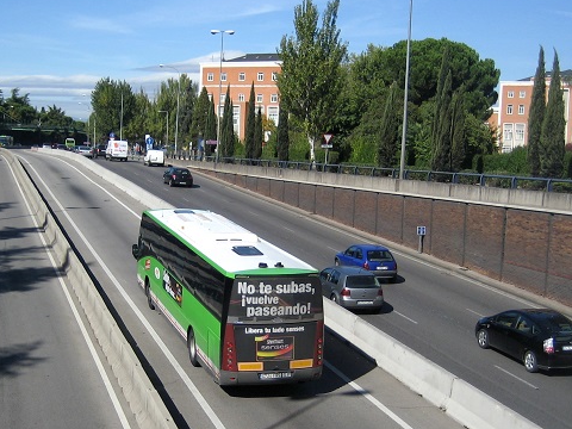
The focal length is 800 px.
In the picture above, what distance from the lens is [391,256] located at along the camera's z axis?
34894 millimetres

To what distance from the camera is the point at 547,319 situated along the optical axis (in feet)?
75.5

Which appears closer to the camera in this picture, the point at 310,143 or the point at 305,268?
the point at 305,268

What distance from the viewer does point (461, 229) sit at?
39995mm

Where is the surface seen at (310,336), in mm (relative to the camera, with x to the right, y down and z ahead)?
(532, 2666, 17516)

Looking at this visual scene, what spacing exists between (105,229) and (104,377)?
2259 cm

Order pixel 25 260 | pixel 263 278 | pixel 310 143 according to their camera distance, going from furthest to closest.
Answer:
pixel 310 143, pixel 25 260, pixel 263 278

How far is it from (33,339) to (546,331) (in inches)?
552

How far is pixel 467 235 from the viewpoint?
39426 mm

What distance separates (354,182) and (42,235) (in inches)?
828

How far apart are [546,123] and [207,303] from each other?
1403 inches

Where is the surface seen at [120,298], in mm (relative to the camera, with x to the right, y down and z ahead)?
(-5420, 2753, 26000)

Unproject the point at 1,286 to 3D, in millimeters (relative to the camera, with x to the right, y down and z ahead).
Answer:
(-9917, 2499, 27318)

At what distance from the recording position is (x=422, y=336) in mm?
25692

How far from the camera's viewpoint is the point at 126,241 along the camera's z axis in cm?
3720

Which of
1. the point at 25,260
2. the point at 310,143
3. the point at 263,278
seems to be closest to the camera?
the point at 263,278

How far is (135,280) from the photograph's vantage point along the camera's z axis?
29.1 m

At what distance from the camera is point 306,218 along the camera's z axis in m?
53.1

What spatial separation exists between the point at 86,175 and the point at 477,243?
38409 mm

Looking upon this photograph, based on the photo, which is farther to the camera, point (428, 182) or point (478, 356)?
point (428, 182)

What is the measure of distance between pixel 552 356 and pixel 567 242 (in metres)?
11.8

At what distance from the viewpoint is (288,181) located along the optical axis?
59.2 meters

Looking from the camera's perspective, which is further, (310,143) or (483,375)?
(310,143)
